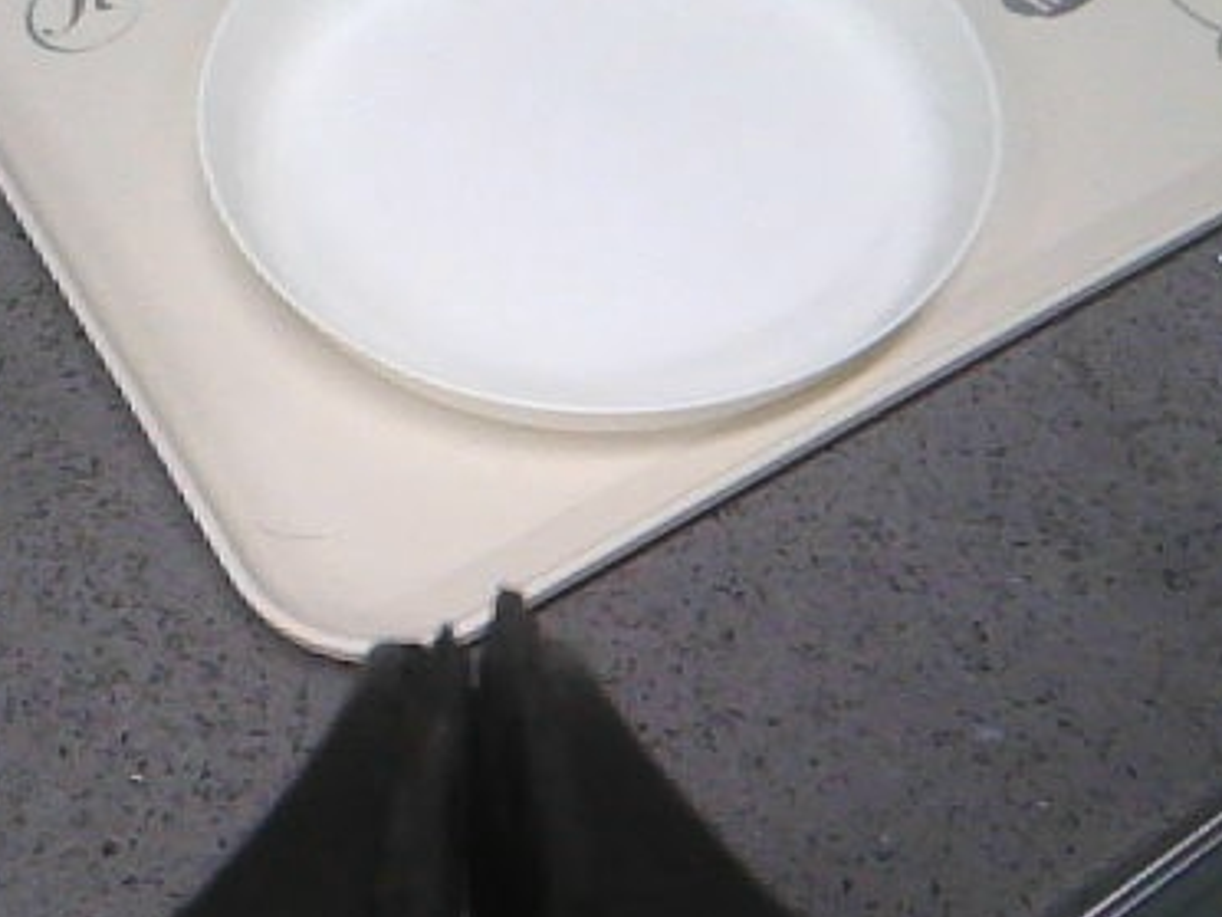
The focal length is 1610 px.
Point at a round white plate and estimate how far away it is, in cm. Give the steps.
Position in the image: (592, 133)
Edge pixels: (202, 134), (996, 134)
Span in the image = 996 − 202 = 794 px
Physical span ≈ 18.1 cm
Depth = focal length × physical span / span in the image = 1610 × 18.1 / 794 = 36.7 cm
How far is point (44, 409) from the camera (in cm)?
34.7
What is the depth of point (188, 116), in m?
0.396
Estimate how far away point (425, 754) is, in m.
0.100
